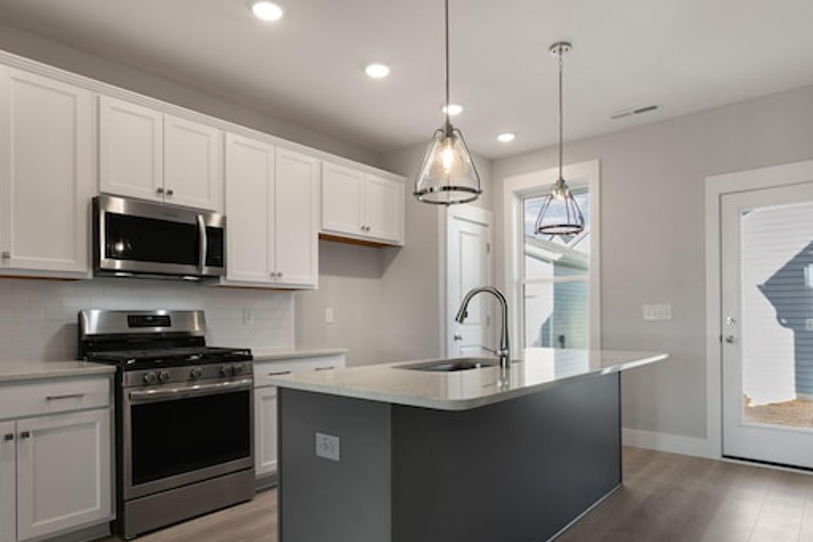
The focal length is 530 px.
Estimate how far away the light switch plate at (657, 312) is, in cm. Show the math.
Edge pixels: (641, 312), (672, 311)
True span: about 24.6 cm
Span in pixels = sqrt((672 - 641)^2 + (312 - 311)^2) = 31 px
Distance from the camera = focal length * true span / span in pixels = 530 * 24.6 / 31 = 420.6 cm
